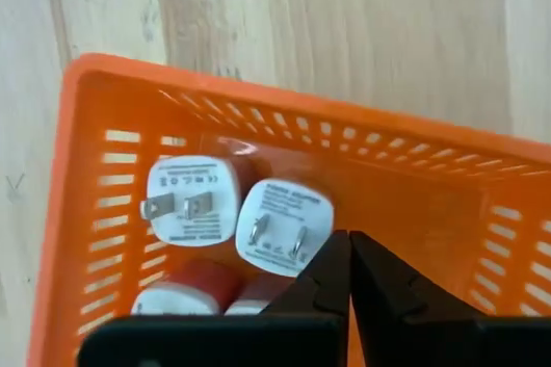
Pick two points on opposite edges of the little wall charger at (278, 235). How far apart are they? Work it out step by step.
Actual span ≈ 2.8 cm
Endpoints: (264, 268), (302, 185)
Span in the image = √((302 - 264)² + (268 - 185)²) = 91 px
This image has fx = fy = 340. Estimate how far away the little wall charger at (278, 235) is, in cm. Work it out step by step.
Distance from the camera = focal length · actual span / span in the image = 340 · 2.8 / 91 = 10.5 cm
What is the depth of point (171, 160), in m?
0.102
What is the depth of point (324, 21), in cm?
13.0
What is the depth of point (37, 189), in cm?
14.5
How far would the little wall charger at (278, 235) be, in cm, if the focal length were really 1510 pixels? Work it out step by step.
Distance from the camera = focal length · actual span / span in the image = 1510 · 2.8 / 91 = 46.5 cm
